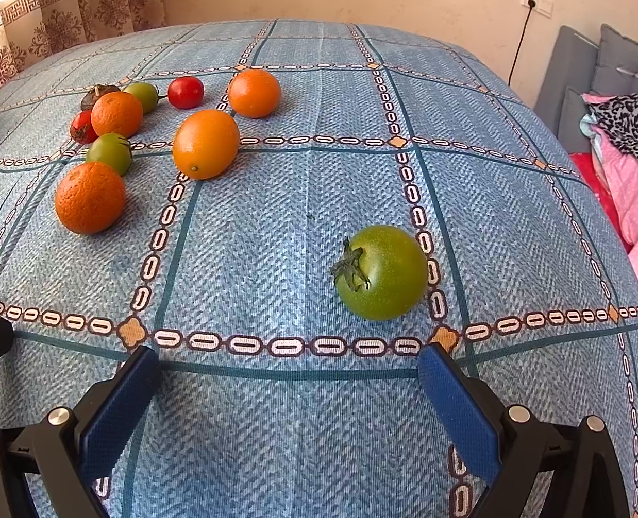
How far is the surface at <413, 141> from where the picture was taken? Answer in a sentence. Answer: The depth at the surface at <413, 141> is 19.2 cm.
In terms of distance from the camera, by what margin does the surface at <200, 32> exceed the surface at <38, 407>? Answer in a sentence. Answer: The distance from the camera to the surface at <200, 32> exceeds that to the surface at <38, 407> by 27.5 cm.
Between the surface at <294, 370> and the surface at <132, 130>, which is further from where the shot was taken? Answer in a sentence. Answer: For the surface at <132, 130> versus the surface at <294, 370>, the deeper object is the surface at <132, 130>.
